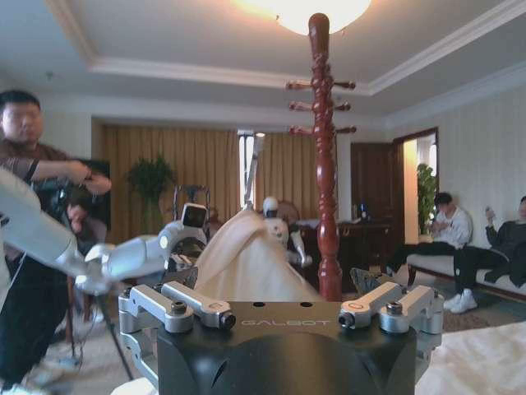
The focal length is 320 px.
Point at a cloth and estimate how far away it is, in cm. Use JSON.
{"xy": [455, 234], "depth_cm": 391.9}
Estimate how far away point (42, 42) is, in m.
2.808
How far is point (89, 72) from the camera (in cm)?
342.4
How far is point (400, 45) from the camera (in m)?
3.176
